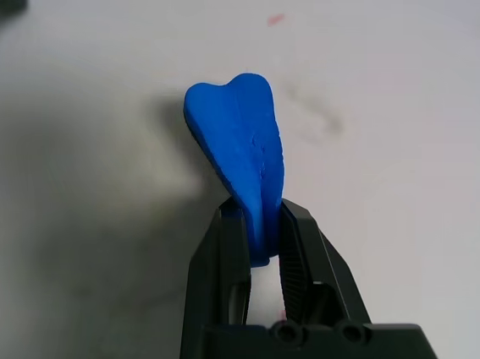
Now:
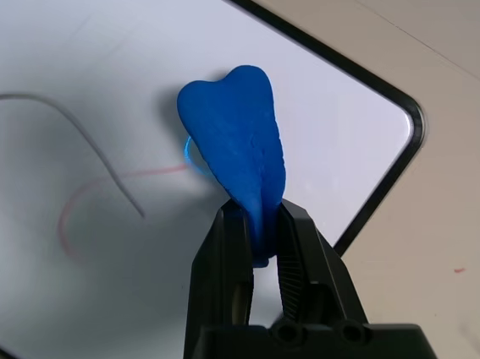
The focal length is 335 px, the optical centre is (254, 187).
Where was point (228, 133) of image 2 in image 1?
moved
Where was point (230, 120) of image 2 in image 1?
moved
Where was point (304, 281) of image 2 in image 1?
on the gripper
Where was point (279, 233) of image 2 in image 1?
on the gripper
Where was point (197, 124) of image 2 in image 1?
moved
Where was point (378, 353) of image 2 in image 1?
on the gripper
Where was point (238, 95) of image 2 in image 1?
moved
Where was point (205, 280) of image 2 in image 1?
on the gripper
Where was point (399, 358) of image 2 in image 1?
on the gripper
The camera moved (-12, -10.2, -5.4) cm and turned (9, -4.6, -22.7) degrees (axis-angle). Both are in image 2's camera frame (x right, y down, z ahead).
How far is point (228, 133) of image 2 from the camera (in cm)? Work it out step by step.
Match in image 1: it moved, so can't triangulate
Estimated depth ~ 12.2 cm
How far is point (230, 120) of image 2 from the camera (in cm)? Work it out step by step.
Match in image 1: it moved, so can't triangulate
Estimated depth ~ 12.2 cm
